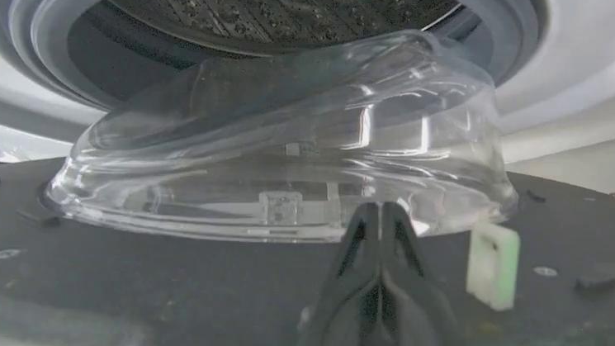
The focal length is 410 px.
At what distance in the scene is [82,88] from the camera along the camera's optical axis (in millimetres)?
294

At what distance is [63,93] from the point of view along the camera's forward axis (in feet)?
1.04

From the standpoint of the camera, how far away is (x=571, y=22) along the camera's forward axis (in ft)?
0.62

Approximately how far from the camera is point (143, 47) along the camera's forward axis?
0.35 metres

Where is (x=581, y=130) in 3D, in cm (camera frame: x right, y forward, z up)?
(27.6, 37.4, 4.5)

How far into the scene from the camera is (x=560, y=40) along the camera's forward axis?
8.28 inches

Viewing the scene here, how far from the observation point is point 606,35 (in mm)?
200

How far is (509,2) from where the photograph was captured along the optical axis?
17.9 centimetres

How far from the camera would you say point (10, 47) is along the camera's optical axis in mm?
240

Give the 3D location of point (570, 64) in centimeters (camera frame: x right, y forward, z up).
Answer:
(16.7, 23.8, 7.0)

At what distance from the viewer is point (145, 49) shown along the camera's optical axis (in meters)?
0.35

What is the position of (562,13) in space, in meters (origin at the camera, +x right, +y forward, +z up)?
(0.125, 0.184, 0.079)
